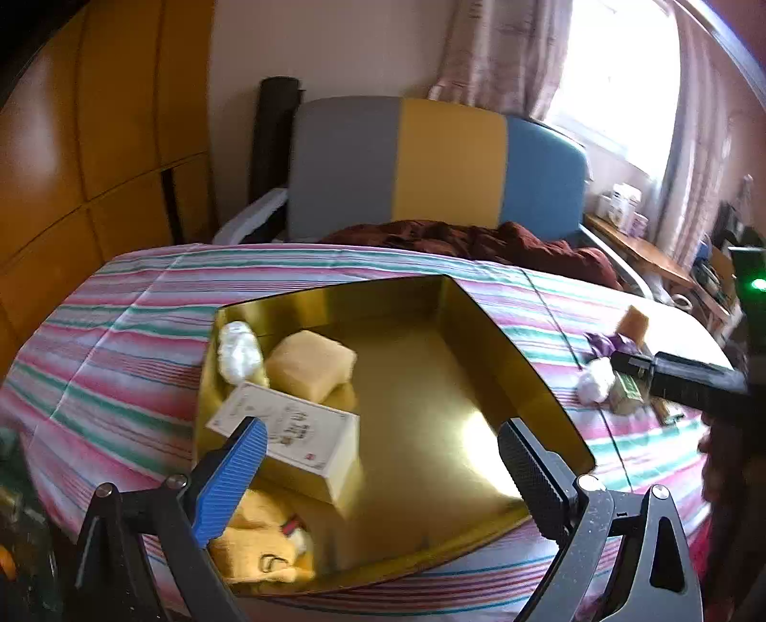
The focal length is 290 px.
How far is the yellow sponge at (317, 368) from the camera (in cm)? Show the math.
True size ~ 7.7 cm
Opposite edges: (271, 353), (349, 379)
Apparent size = sqrt((349 - 271)**2 + (379 - 353)**2) = 82 px
Distance from the camera = focal length * true size / apparent size = 290 * 7.7 / 82 = 27.2 cm
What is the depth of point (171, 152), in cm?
74.9
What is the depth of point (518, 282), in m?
0.470
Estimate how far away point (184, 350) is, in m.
0.300
